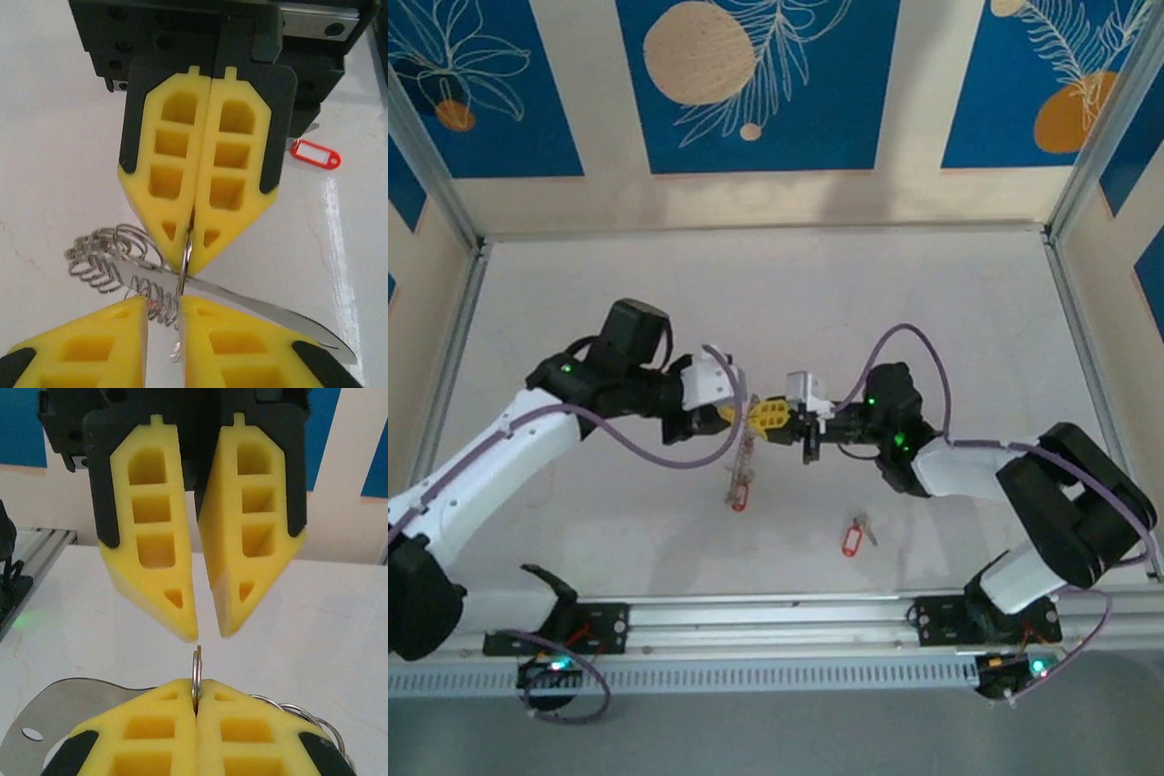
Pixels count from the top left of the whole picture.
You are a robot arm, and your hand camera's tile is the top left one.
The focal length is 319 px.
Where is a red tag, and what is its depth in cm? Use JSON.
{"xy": [316, 153], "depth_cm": 31.4}
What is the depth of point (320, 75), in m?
0.12
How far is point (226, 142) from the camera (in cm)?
9.9
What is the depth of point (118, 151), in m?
0.35
